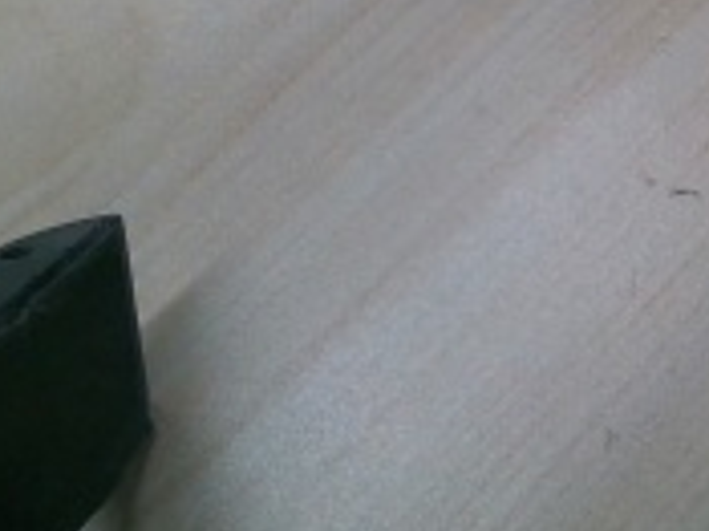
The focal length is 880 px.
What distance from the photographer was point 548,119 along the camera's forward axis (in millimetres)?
111

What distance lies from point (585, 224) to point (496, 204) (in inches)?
0.44

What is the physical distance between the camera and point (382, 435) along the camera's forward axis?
9.8 cm

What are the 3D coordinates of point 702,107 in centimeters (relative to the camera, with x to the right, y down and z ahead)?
(4.6, -2.1, 10.9)

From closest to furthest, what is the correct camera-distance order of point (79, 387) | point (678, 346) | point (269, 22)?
1. point (79, 387)
2. point (678, 346)
3. point (269, 22)

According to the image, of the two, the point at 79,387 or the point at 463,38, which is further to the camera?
the point at 463,38

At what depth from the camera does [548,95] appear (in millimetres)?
112

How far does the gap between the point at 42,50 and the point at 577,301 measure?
0.078 metres

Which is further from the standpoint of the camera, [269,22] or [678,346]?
[269,22]

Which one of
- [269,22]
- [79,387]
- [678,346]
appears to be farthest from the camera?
[269,22]

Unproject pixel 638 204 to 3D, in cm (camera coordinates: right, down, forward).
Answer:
(3.5, -0.7, 10.5)

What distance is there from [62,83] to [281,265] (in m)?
0.040

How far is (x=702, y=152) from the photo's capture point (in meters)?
0.106

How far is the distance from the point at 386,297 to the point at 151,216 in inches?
1.22

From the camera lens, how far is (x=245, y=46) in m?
0.119

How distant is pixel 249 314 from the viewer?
0.346 feet

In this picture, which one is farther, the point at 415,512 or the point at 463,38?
the point at 463,38

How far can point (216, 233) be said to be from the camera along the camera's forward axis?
4.32 inches

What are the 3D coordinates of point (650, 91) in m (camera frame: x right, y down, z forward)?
(0.039, -0.023, 0.111)

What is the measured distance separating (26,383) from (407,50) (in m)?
0.067

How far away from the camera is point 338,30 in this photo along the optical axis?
11.9 cm

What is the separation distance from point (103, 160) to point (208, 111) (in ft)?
0.047

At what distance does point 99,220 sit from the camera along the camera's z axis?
0.083 meters
